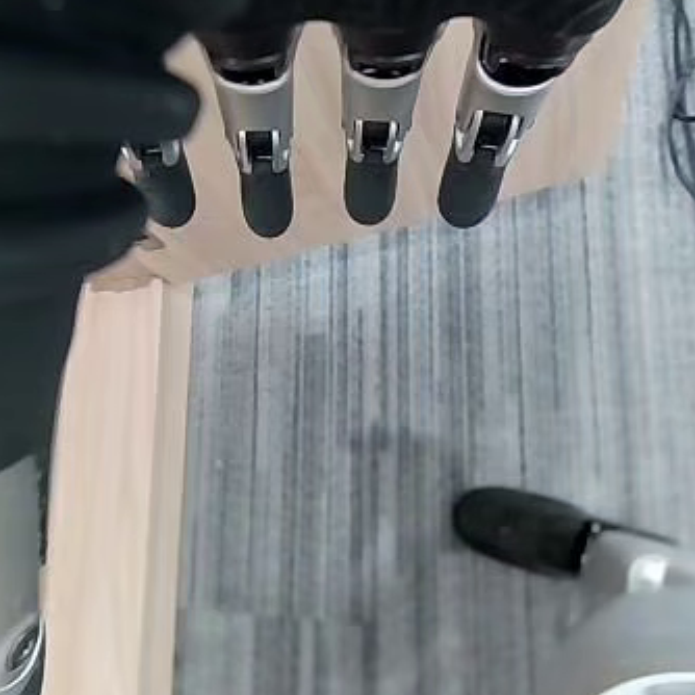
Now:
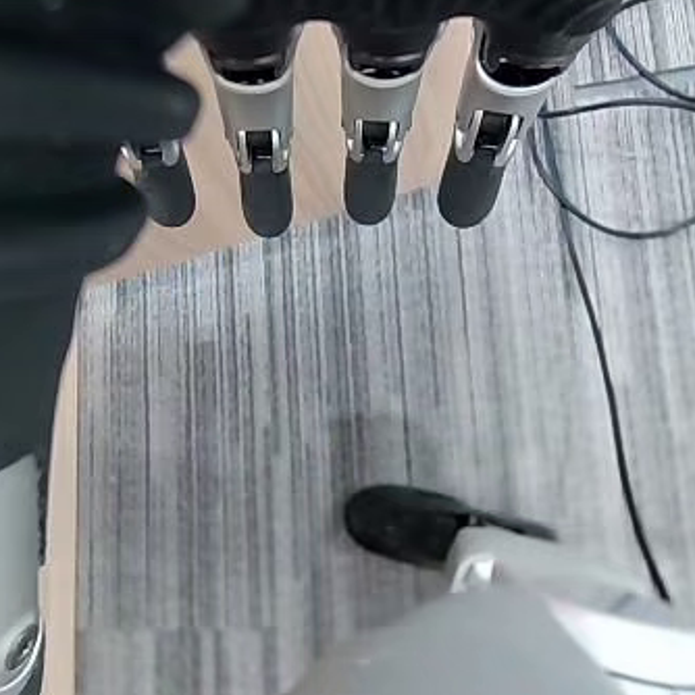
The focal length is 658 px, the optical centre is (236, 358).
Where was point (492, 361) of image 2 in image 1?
[618, 366]
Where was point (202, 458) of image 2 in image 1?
[308, 449]
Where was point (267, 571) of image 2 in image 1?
[370, 564]
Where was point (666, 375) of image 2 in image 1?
out of view
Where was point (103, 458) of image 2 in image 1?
[208, 443]
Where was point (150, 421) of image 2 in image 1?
[257, 409]
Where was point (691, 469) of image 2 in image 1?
out of view
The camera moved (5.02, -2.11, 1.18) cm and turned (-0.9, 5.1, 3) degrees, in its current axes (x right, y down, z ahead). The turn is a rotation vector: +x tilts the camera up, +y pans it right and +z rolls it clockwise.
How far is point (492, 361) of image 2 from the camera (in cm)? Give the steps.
Match in image 1: (618, 366)
Lens distortion: small
Without the rotation = (618, 366) rotated by (0.9, -5.1, -3) degrees = (543, 338)
Parallax in x = 543 - 492 = 51 px
Pixels from centre = 543 - 236 = 307 px
Depth = (focal length * move right - pixels from centre * move ahead) / parallax = (658 * 5.02 - 307 * 1.18) / 51 = (3303.16 - 362.26) / 51 = 2940.9 / 51 = 57.7 cm
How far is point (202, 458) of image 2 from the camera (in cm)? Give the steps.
Match in image 1: (308, 449)
Lens distortion: small
Without the rotation = (308, 449) rotated by (0.9, -5.1, -3) degrees = (253, 436)
Parallax in x = 253 - 202 = 51 px
Pixels from centre = 253 - 236 = 17 px
Depth = (focal length * move right - pixels from centre * move ahead) / parallax = (658 * 5.02 - 17 * 1.18) / 51 = (3303.16 - 20.06) / 51 = 3283.1 / 51 = 64.4 cm
